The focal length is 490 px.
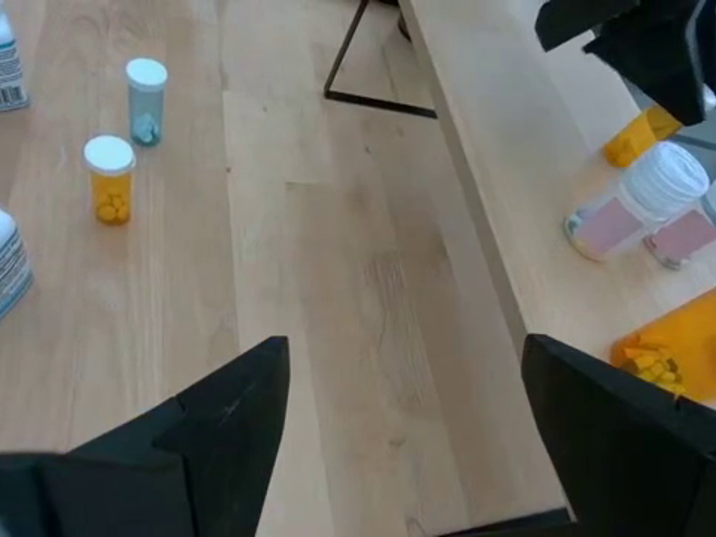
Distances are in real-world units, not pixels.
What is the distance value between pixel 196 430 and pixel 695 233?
0.983ft

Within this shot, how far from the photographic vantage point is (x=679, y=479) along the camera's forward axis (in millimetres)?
61

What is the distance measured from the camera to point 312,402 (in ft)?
1.049

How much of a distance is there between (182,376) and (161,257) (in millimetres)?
86

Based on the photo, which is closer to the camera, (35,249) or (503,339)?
(35,249)

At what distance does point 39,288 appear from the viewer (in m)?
0.292

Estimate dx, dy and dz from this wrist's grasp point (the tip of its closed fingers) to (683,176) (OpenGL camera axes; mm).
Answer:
(144, 63, -119)

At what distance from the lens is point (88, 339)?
0.944ft

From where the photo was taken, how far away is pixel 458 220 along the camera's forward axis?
1.508 feet

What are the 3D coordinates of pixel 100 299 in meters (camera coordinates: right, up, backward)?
(-0.161, -0.019, -0.302)

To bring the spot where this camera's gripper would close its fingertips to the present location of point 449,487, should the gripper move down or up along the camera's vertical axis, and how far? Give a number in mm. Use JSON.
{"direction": "down", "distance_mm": 129}

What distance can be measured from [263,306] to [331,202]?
0.119 meters

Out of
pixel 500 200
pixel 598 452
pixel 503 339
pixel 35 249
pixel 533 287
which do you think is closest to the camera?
pixel 598 452

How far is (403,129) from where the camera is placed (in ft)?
1.629

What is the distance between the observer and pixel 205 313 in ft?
1.059

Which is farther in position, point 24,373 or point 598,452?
point 24,373

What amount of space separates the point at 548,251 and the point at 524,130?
93 millimetres

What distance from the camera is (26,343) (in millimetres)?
274

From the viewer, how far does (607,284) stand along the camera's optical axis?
0.853 feet

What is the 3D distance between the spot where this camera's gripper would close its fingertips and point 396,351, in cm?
25.8

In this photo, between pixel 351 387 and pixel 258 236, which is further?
pixel 258 236

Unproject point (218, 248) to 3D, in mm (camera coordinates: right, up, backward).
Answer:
(-101, 14, -351)

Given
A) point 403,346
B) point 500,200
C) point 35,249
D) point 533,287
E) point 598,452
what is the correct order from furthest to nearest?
point 403,346
point 35,249
point 500,200
point 533,287
point 598,452

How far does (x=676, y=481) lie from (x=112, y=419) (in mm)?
283

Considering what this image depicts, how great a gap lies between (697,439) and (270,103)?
0.438 meters

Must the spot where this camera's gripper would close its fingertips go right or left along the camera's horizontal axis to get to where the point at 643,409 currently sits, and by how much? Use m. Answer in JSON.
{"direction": "right", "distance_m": 0.030}

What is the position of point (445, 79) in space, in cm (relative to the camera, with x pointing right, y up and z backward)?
(5.4, 11.7, -29.9)
